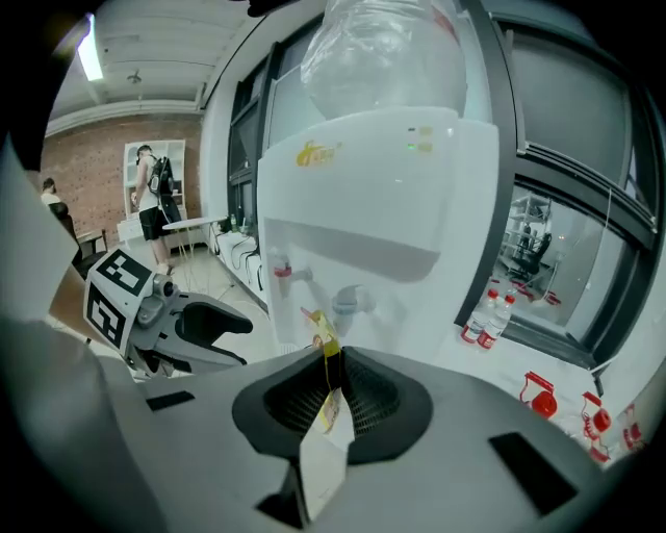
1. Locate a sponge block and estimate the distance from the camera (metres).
This photo doesn't show any sponge block.
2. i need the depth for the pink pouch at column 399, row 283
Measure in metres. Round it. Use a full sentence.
I can't tell, because I don't see any pink pouch.
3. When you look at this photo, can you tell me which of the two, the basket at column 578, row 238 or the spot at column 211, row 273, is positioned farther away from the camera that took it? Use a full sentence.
No basket in view, so I can't say.
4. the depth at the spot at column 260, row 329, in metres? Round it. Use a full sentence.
Measured from the camera, the spot at column 260, row 329 is 1.05 meters away.
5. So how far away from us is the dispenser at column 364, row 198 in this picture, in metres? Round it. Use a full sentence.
The distance between the lens and the dispenser at column 364, row 198 is 0.12 meters.
